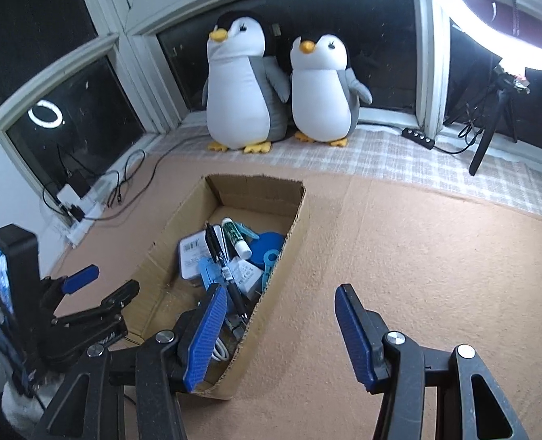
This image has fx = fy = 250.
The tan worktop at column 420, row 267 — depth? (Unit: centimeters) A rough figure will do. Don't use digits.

Twenty-six centimetres

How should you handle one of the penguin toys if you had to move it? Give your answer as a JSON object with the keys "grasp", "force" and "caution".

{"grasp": "around the middle of the body", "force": "gentle", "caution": "lift it clear of the other penguin and the nearby cables"}

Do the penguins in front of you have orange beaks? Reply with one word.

Yes

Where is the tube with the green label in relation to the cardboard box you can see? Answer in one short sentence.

The tube with the green label is inside the cardboard box.

